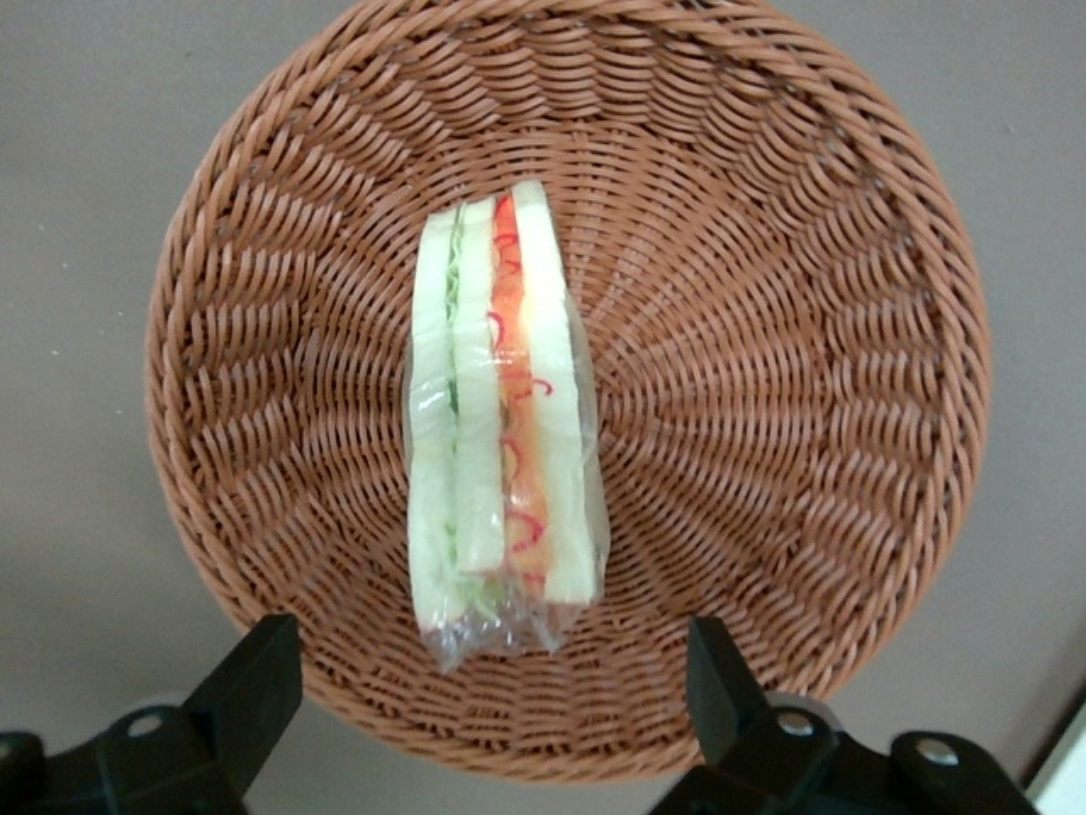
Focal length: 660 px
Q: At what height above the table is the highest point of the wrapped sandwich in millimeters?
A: 131 mm
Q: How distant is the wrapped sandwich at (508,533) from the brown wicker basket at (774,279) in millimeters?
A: 156 mm
